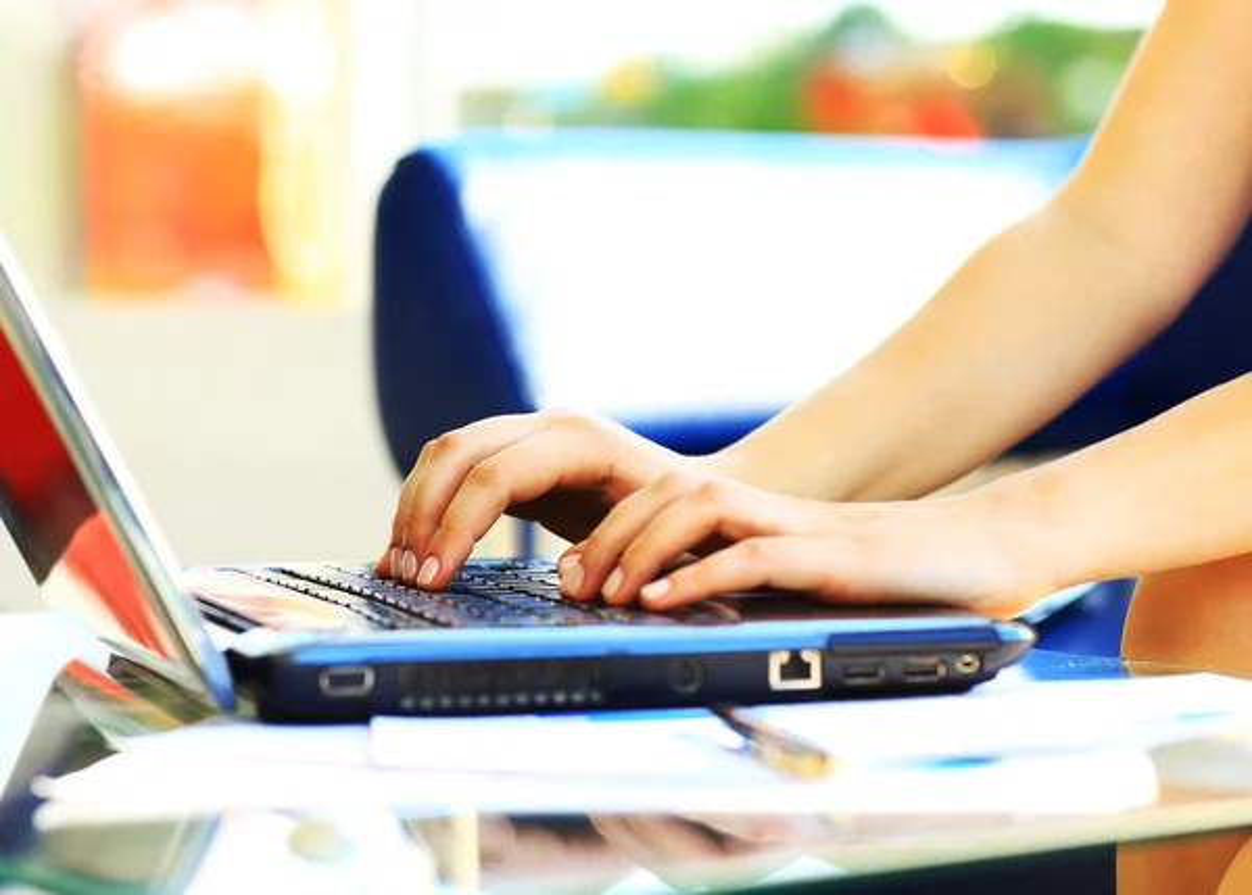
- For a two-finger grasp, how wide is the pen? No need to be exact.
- approx. 11 millimeters
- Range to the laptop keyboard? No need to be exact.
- approx. 949 millimeters
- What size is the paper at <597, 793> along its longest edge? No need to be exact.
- approx. 306 millimeters
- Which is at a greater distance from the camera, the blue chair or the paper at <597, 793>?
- the blue chair
